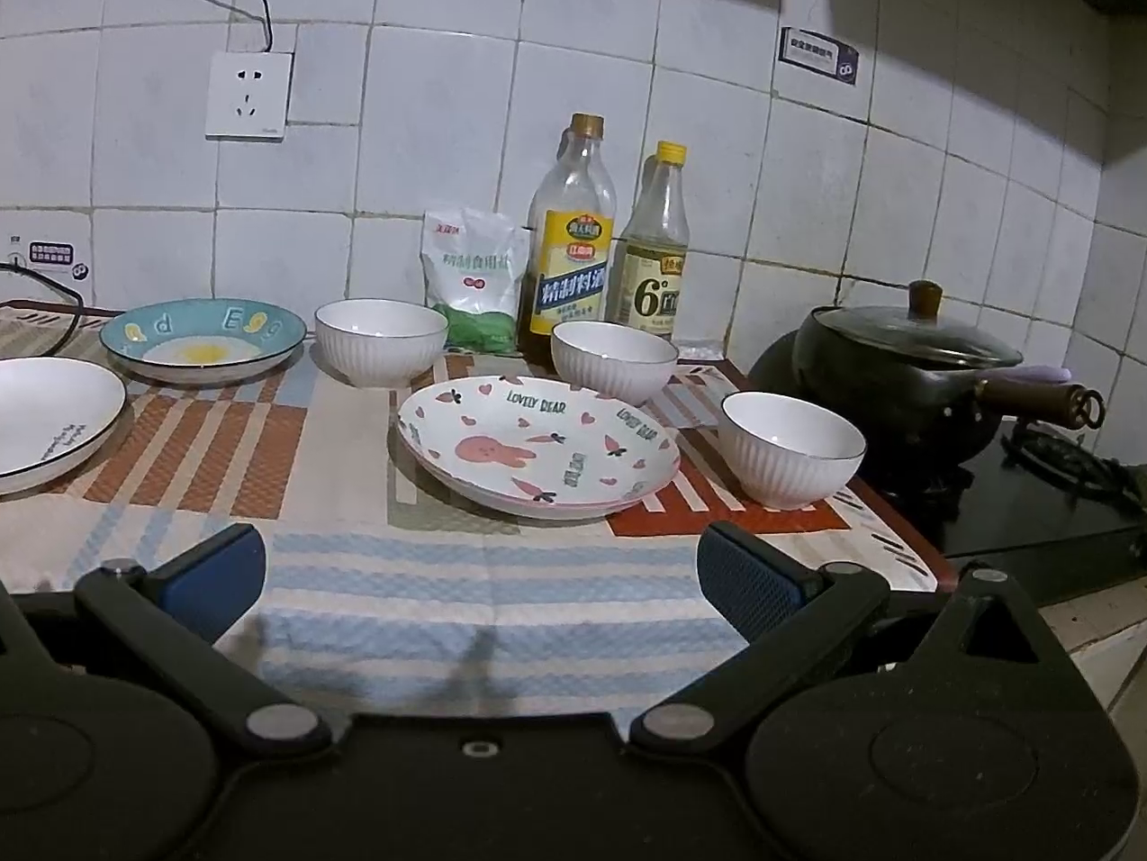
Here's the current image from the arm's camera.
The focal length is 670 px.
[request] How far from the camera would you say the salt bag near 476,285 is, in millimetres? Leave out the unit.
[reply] 693
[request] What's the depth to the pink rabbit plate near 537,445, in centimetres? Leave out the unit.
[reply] 51
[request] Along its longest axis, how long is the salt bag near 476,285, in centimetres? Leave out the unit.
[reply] 15
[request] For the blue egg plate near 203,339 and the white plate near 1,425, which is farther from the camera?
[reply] blue egg plate
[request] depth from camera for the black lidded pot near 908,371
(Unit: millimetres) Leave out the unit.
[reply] 540
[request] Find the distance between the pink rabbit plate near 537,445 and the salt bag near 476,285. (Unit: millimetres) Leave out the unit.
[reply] 241
